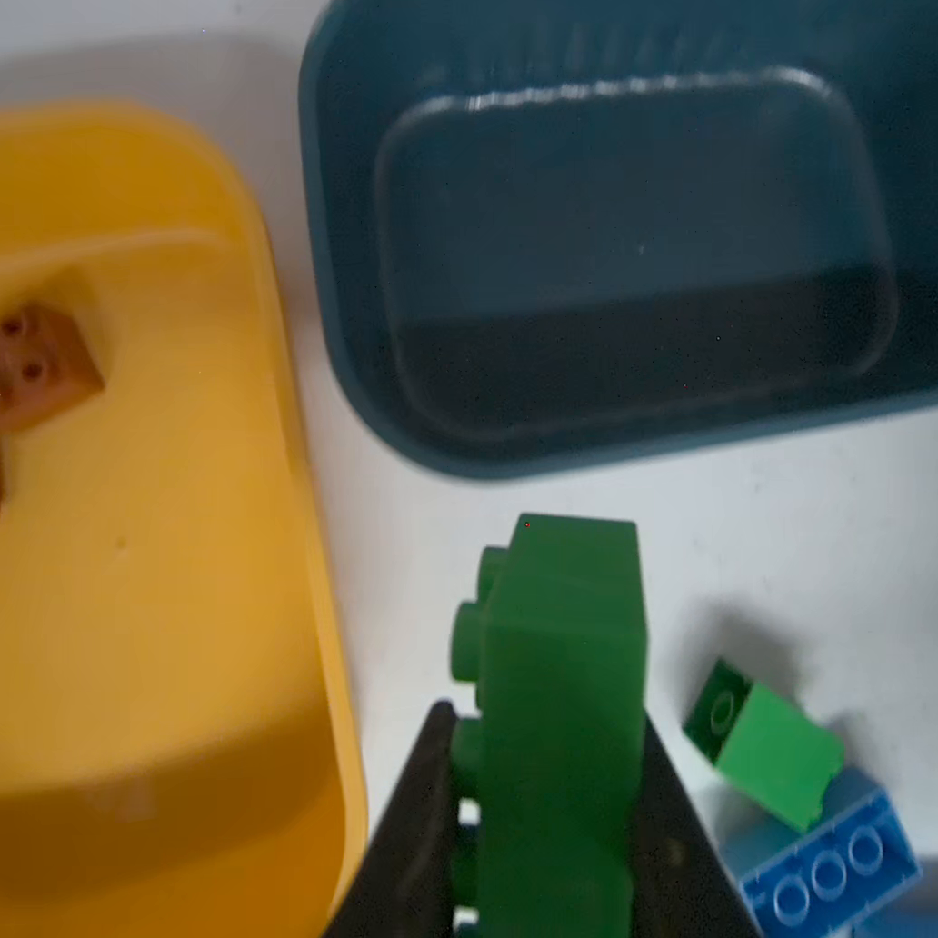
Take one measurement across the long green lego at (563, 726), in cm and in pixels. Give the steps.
Real size: about 2.3 cm
Edges: (457, 726), (644, 726)
Apparent size = 644 - 457 = 187 px
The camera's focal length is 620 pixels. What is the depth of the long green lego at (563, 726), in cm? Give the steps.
Depth = focal length * real size / apparent size = 620 * 2.3 / 187 = 7.6 cm
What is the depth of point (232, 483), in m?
0.229
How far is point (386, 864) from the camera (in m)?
0.064
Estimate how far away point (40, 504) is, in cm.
22.1
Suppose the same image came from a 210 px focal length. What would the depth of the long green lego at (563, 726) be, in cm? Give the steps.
Depth = focal length * real size / apparent size = 210 * 2.3 / 187 = 2.6 cm
